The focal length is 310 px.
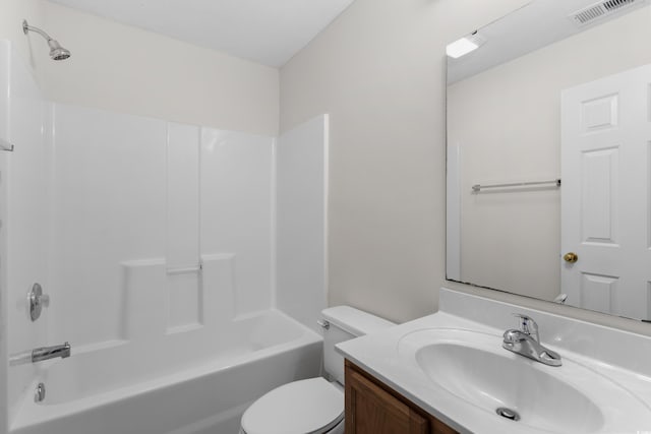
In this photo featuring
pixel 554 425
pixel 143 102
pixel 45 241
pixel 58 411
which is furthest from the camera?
pixel 143 102

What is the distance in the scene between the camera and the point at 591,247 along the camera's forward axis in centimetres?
91

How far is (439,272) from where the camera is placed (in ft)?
4.32

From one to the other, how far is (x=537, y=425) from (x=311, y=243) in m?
1.52

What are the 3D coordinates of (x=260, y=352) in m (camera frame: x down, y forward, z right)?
(0.77, 1.77, -0.37)

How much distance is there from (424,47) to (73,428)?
218cm

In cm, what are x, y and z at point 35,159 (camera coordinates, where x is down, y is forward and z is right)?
(-29, 158, -148)

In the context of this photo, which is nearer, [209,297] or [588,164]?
[588,164]

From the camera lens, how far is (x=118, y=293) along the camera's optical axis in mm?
2006

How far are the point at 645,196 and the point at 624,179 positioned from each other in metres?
0.06

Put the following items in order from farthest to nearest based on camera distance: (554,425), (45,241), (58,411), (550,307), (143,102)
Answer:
(143,102)
(45,241)
(58,411)
(550,307)
(554,425)

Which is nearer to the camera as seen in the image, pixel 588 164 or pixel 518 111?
pixel 588 164

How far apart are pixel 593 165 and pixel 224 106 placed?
230 centimetres

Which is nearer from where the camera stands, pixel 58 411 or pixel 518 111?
pixel 518 111

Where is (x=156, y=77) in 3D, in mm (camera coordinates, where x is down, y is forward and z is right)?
(-964, 2152, -1172)

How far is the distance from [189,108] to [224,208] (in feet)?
2.54

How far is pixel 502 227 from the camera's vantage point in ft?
3.67

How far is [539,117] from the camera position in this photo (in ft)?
3.31

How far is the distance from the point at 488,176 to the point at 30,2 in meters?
2.34

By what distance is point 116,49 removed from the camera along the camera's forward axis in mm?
2008

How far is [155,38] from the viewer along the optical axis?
2.14 meters

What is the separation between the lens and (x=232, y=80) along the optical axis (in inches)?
96.6

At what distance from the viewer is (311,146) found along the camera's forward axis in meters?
2.13
